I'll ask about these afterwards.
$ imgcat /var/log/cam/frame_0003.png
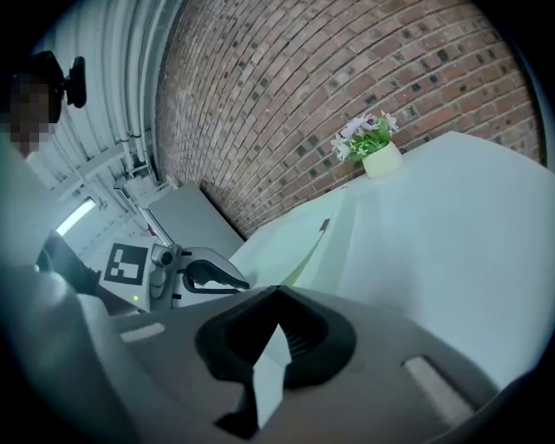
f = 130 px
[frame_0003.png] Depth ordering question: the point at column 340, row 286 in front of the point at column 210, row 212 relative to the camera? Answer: Yep
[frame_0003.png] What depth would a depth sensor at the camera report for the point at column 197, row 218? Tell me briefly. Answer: Close to 106.8 cm.
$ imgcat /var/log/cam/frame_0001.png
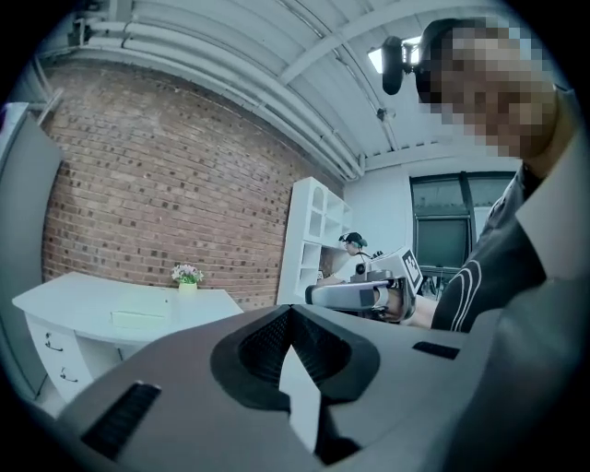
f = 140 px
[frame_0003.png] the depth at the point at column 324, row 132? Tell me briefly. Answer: Somewhere near 45.2 cm.
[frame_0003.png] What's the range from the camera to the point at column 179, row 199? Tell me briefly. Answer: 101.3 cm, roughly.
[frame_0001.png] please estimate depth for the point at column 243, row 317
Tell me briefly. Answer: 8.8 cm, roughly.
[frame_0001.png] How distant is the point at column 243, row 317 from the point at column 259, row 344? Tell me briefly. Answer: Around 2.6 cm.
